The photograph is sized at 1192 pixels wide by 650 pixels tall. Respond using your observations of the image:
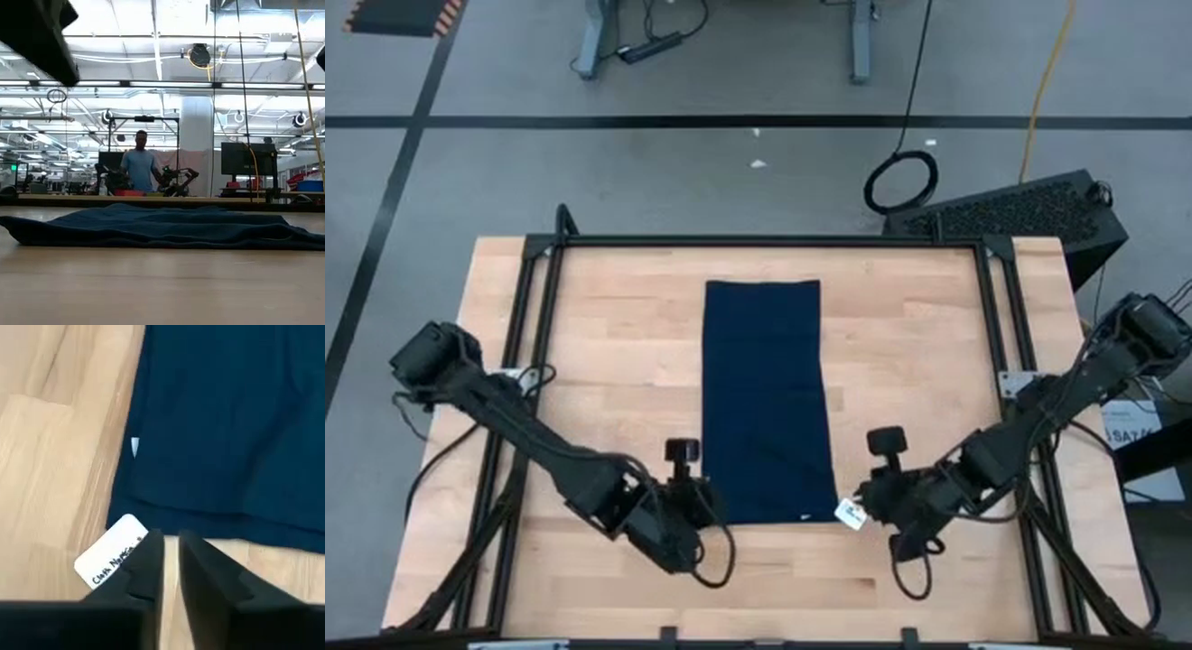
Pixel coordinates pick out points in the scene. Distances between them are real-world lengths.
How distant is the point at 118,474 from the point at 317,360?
21.0cm

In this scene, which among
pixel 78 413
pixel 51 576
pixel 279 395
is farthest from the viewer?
pixel 279 395

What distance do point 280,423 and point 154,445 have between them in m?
0.105

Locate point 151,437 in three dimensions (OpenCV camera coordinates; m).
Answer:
(-0.008, -0.036, 0.211)

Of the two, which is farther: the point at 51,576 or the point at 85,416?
the point at 85,416

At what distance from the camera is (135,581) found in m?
0.065

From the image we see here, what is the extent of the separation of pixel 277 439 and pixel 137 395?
0.114m

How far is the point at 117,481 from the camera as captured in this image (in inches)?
7.75

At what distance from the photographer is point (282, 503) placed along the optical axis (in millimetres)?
217

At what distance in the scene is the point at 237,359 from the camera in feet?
0.819

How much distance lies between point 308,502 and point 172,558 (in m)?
0.112

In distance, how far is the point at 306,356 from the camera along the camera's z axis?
26.8cm

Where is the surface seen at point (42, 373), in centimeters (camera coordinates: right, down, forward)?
(-8.9, -8.4, 21.0)

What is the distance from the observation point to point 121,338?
0.234m

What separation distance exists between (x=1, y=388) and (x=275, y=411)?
0.210 m

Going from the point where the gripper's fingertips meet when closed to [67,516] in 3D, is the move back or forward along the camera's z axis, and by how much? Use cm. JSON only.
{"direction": "forward", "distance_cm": 7.4}

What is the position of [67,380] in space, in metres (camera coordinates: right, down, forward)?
(-0.071, -0.079, 0.213)

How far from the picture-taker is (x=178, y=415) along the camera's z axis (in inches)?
8.71

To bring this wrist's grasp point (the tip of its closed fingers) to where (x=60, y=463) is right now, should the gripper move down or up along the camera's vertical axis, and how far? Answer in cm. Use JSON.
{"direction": "up", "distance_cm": 3.5}

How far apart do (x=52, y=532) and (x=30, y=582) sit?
0.104 feet

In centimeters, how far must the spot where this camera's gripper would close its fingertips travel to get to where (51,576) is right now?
10.0

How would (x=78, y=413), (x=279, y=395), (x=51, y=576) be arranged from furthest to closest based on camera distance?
(x=279, y=395), (x=78, y=413), (x=51, y=576)

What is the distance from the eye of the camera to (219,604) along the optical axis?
0.214 feet

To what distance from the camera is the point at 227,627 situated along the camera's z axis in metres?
0.061

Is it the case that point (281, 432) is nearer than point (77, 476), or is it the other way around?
point (77, 476)

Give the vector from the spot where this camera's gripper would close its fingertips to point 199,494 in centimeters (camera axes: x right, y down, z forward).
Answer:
(2.2, -1.5, 9.7)
